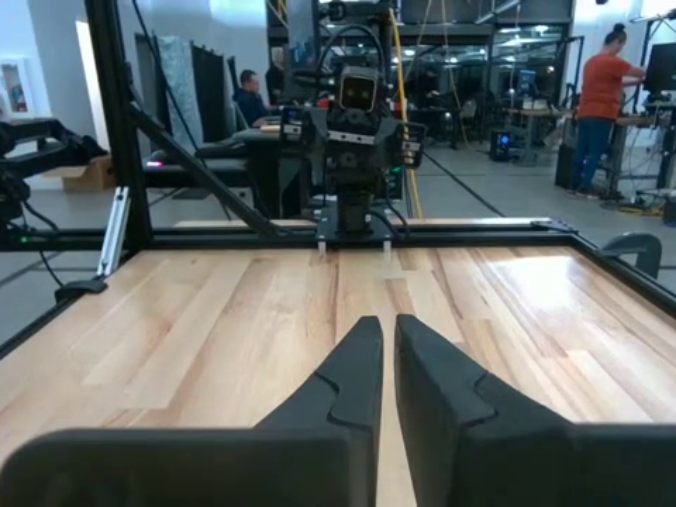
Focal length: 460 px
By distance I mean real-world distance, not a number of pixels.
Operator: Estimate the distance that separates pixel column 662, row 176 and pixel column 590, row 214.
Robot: 1145 mm
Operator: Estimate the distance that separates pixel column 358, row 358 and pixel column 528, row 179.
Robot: 6295 mm
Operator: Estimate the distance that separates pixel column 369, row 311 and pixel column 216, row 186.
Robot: 355 mm
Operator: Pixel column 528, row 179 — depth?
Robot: 5794 mm
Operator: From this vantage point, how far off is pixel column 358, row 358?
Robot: 79 mm
